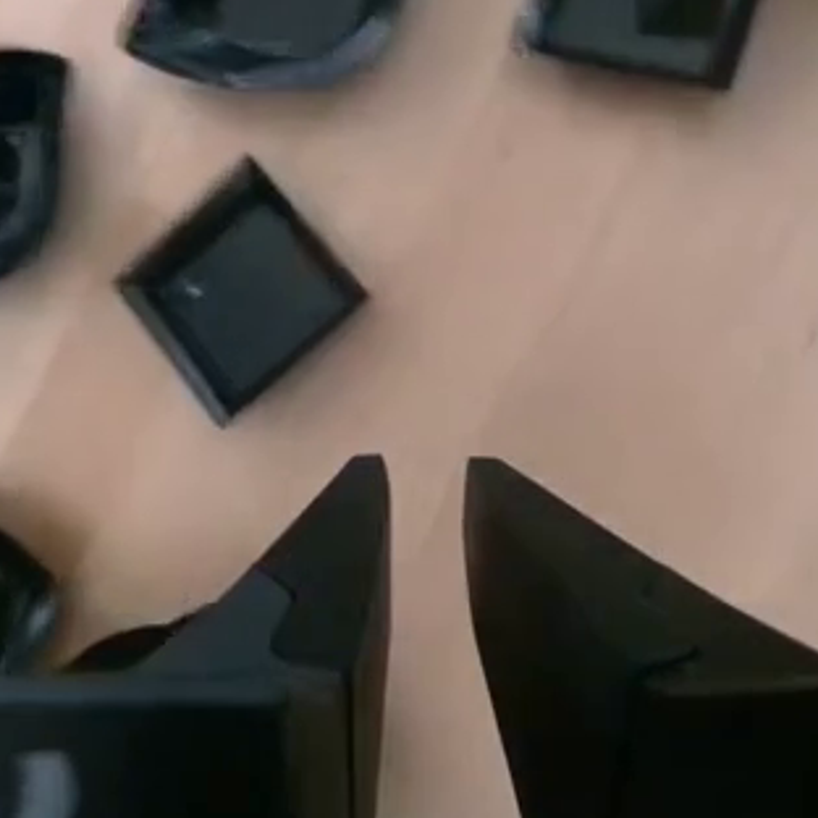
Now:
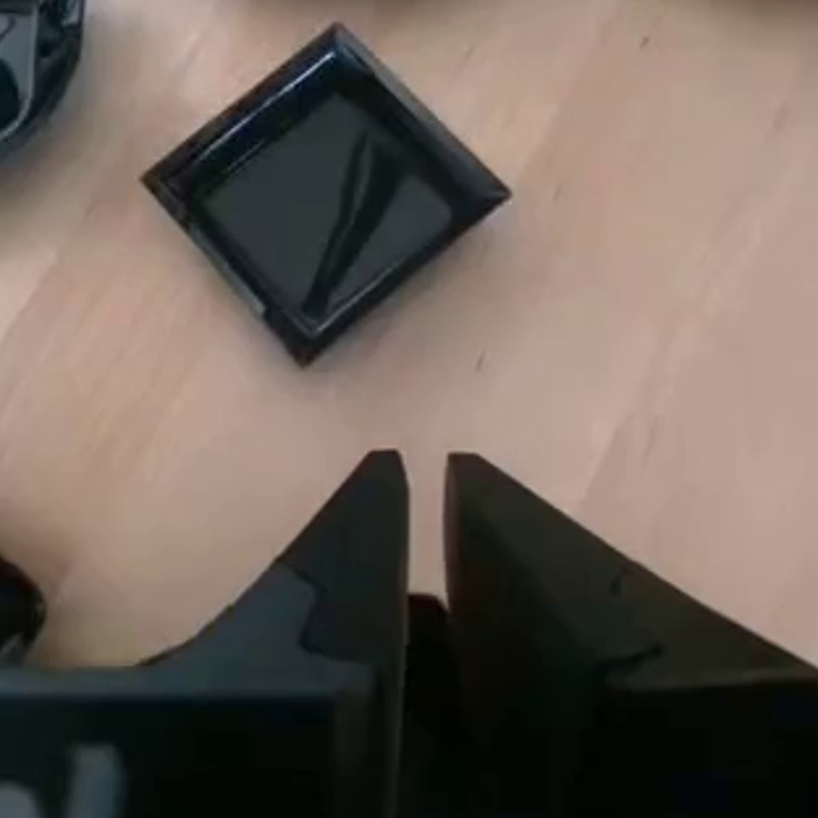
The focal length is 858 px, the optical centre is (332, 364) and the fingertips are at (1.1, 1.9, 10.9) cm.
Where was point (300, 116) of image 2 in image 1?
[225, 227]
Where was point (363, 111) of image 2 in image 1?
[273, 222]
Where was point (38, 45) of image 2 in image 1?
[39, 170]
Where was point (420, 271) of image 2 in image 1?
[312, 350]
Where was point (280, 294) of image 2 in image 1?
[214, 365]
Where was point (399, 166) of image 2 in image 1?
[300, 265]
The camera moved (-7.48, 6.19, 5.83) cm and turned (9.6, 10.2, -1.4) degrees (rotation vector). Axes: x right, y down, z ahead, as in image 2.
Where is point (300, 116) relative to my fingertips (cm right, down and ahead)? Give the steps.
Same point in image 1: (225, 227)
Lens distortion: small
Without the rotation = (225, 227) rotated by (-9.6, -10.2, 1.4) degrees = (69, 365)
Parallax in y = 365 - 116 = 249 px
Pixels from centre = 365 - 364 = 1 px
Depth = (focal length * move down - pixels from centre * move ahead) / parallax = (858 * 6.19 - 1 * 5.83) / 249 = (5311.02 - 5.83) / 249 = 5305.19 / 249 = 21.3 cm
Right of the camera = (x - centre x) * depth / focal length = (300 - 332) * 21.3 / 858 = -0.8 cm
Down from the camera = (y - centre y) * depth / focal length = (116 - 364) * 21.3 / 858 = -6.2 cm
From the fingertips = (right, down, depth) - fingertips = (-0.8, -6.2, 21.3) - (1.1, 1.9, 10.9) = (-1.9, -8.1, 10.4) cm
Would the fingertips close on that exact spot? no
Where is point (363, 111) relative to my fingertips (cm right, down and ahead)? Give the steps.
Same point in image 1: (273, 222)
Lens distortion: small
Without the rotation = (273, 222) rotated by (-9.6, -10.2, 1.4) degrees = (119, 362)
Parallax in y = 362 - 111 = 251 px
Pixels from centre = 362 - 364 = -2 px
Depth = (focal length * move down - pixels from centre * move ahead) / parallax = (858 * 6.19 - (-2) * 5.83) / 251 = (5311.02 - (-11.66)) / 251 = 5322.68 / 251 = 21.2 cm
Right of the camera = (x - centre x) * depth / focal length = (363 - 332) * 21.2 / 858 = 0.8 cm
Down from the camera = (y - centre y) * depth / focal length = (111 - 364) * 21.2 / 858 = -6.3 cm
From the fingertips = (right, down, depth) - fingertips = (0.8, -6.3, 21.2) - (1.1, 1.9, 10.9) = (-0.3, -8.2, 10.3) cm
Would the fingertips close on that exact spot? no
